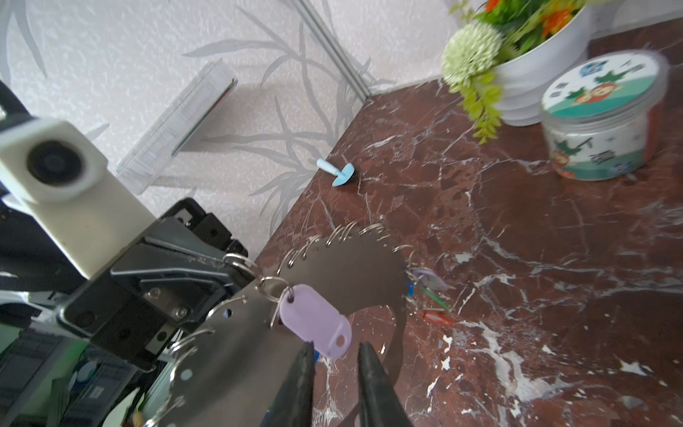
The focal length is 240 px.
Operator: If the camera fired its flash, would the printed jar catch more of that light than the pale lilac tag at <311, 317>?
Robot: No
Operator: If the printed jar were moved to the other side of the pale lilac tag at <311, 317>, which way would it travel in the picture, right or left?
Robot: Left
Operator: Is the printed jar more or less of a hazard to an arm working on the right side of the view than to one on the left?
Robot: More
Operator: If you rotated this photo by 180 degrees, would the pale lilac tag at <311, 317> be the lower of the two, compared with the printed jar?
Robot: No
